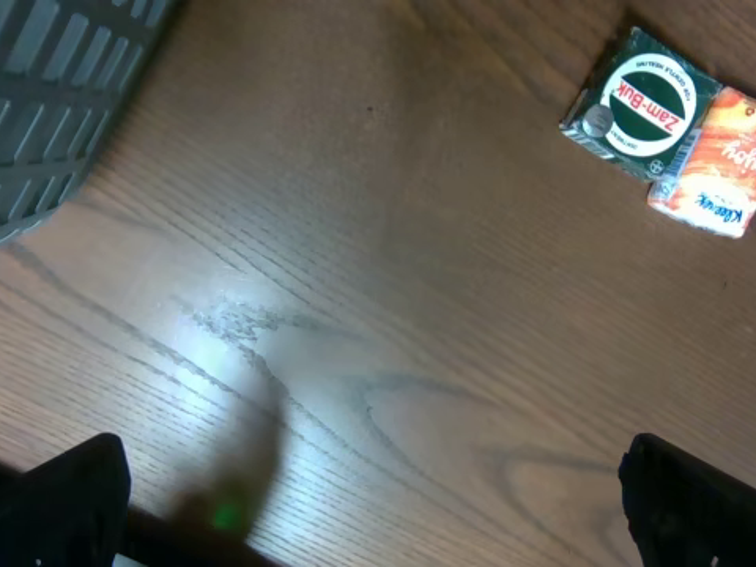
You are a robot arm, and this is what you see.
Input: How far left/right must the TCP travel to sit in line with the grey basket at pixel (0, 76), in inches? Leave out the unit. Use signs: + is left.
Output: 4.7
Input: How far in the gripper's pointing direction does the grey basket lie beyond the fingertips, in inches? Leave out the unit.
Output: 4.1
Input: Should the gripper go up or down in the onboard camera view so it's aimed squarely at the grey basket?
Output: up
